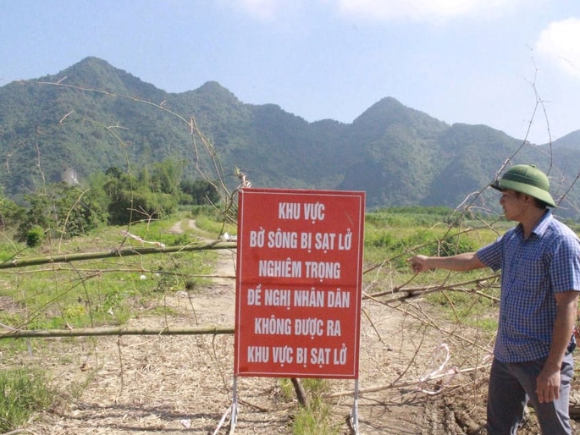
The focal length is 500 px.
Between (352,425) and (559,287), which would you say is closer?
(559,287)

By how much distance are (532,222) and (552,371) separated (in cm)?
66

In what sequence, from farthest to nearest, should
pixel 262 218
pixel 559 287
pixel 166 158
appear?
pixel 166 158 > pixel 262 218 > pixel 559 287

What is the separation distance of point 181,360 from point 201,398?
0.80 meters

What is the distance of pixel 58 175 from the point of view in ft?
31.5

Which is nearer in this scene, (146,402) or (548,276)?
(548,276)

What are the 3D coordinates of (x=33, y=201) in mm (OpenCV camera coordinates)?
(-2548, -152, 5197)

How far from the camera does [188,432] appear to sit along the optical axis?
10.8 feet

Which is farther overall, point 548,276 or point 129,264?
point 129,264

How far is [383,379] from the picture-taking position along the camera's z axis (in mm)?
4295

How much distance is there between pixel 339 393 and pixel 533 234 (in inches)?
81.6

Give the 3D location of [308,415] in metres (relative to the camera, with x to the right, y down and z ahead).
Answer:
(0.12, 1.22, 3.09)

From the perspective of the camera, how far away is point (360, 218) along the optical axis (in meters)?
3.12

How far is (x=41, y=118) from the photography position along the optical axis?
28.6ft

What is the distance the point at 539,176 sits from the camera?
2.23 metres

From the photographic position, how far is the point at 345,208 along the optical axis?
3.11 metres

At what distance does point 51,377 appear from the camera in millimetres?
3986

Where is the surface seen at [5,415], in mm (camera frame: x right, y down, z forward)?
(-1692, 1186, 3082)

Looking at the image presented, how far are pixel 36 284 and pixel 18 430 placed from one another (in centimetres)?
605

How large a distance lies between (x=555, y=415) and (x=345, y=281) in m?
1.39

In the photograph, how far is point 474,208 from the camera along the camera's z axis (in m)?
3.69

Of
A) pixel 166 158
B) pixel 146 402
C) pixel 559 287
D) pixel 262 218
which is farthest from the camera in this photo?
pixel 166 158

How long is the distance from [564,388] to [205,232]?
26.0m
